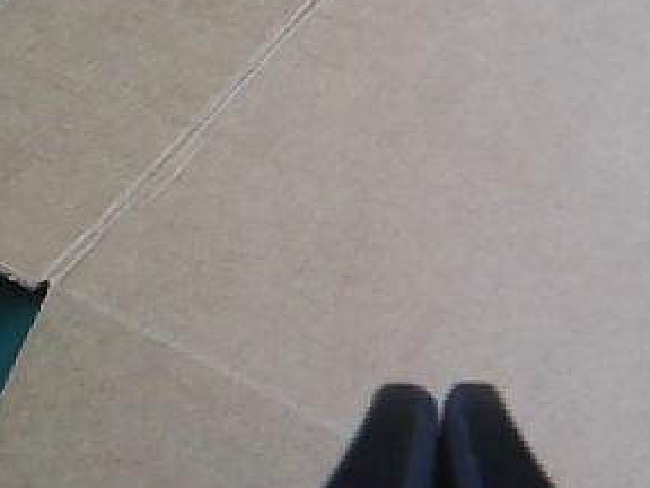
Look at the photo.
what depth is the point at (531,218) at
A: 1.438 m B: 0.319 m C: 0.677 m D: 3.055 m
B
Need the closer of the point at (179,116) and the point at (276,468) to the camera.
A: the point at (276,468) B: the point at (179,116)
A
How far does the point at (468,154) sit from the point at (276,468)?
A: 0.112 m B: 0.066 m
A
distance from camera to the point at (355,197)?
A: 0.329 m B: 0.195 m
A
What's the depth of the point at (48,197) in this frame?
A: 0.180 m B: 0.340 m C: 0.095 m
B
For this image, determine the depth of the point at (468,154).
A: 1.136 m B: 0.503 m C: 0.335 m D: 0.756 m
C
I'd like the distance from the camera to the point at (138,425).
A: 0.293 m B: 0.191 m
A
